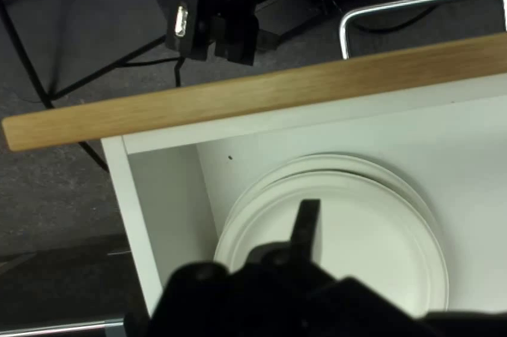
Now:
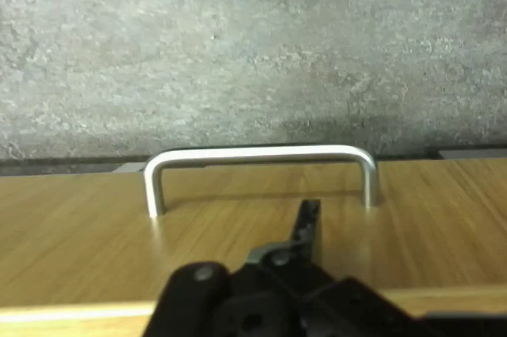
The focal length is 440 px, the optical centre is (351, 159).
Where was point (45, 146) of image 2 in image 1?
hidden
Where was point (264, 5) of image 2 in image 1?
hidden
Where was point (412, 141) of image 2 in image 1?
hidden
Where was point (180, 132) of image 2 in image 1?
hidden
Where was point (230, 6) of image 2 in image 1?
hidden
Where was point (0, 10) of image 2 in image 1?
hidden
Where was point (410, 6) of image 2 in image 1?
hidden
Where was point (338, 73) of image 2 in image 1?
hidden
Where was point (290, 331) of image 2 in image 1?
on the gripper
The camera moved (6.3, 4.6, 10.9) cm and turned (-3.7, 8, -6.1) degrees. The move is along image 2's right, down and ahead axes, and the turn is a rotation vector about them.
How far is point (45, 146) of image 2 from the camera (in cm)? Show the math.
In image 1: hidden, so can't triangulate
Depth by eye ≈ 96.6 cm
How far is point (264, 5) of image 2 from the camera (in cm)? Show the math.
In image 1: hidden, so can't triangulate
Depth by eye ≈ 92.1 cm
